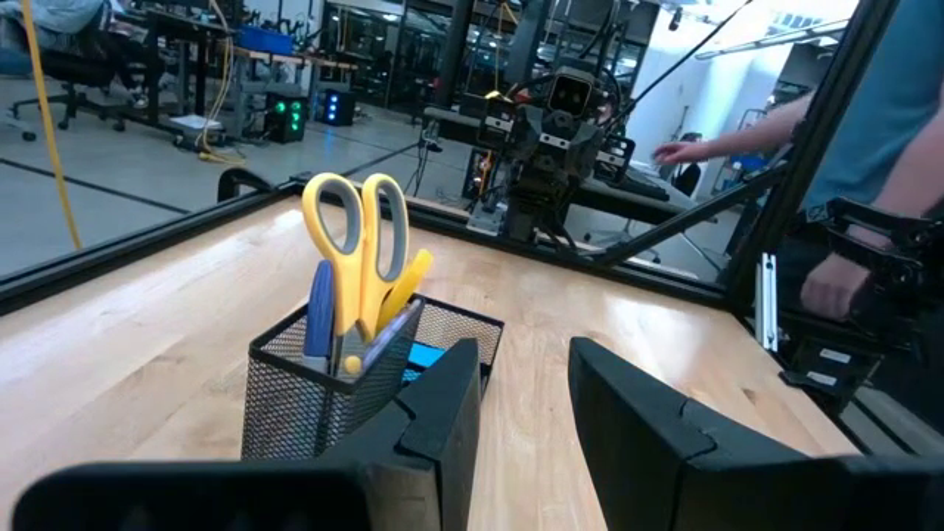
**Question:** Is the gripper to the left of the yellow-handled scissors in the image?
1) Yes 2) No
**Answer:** 2)

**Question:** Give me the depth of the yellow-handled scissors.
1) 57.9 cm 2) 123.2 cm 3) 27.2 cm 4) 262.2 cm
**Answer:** 3)

